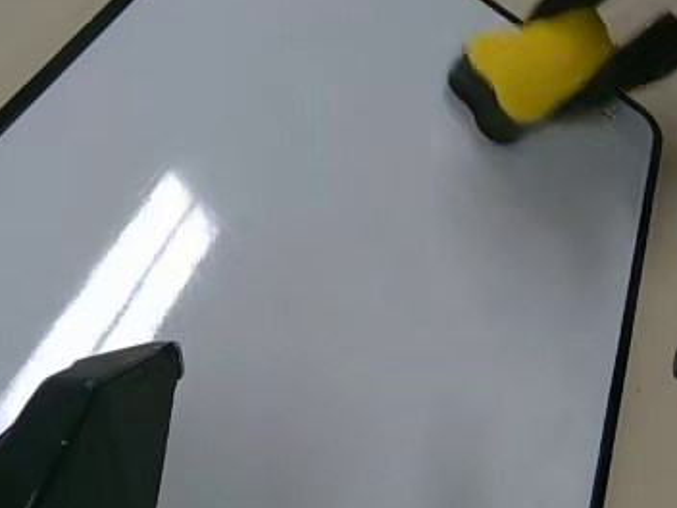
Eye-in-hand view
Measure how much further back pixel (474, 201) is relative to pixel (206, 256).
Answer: Around 5.2 centimetres deeper.
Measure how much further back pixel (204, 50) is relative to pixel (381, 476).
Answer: Around 5.1 centimetres deeper.
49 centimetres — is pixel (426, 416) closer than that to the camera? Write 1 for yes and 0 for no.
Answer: 1
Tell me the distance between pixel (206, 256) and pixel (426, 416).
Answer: Looks like 7.3 centimetres.
